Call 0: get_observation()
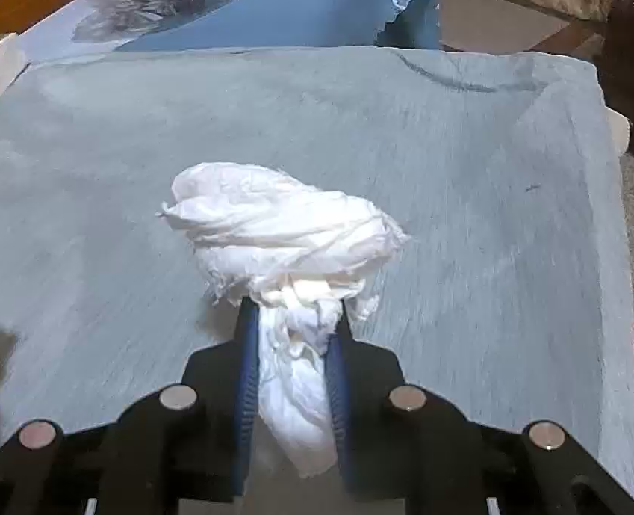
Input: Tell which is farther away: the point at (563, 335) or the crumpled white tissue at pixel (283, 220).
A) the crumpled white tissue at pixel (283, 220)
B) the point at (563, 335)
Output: B)
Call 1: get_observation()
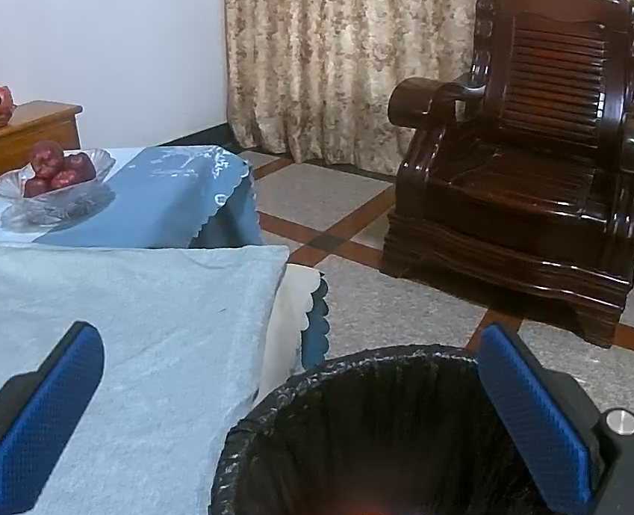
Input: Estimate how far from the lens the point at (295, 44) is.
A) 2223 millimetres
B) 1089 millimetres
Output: A)
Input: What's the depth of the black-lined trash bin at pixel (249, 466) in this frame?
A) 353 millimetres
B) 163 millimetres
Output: A)
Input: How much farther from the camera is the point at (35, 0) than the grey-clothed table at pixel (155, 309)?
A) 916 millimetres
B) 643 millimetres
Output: A)
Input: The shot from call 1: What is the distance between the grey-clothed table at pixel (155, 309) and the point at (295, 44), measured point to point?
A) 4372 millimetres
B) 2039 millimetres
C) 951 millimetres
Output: B)
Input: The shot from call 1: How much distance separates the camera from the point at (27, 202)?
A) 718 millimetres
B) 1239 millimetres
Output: A)
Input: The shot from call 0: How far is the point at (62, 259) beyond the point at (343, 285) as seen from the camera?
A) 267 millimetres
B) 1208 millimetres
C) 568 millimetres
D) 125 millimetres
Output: D)
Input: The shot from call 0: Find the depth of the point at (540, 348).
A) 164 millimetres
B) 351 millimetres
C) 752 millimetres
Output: A)
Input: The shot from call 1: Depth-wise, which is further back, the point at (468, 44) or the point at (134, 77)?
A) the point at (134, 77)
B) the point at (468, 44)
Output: A)
